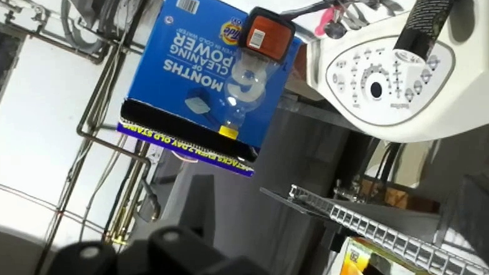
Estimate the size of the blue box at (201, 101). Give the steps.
True size ~ 31.5 cm
Opposite edges: (182, 153), (237, 9)
Size in the image = sqrt((237 - 182)**2 + (153 - 9)**2) = 154 px
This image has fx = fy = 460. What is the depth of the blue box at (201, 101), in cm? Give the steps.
Distance from the camera = focal length * true size / size in the image = 460 * 31.5 / 154 = 94.1 cm
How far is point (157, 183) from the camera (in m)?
1.998
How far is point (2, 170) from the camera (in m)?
2.305
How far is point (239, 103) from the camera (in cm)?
93.8
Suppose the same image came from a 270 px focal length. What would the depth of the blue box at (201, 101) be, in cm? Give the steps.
Distance from the camera = focal length * true size / size in the image = 270 * 31.5 / 154 = 55.2 cm
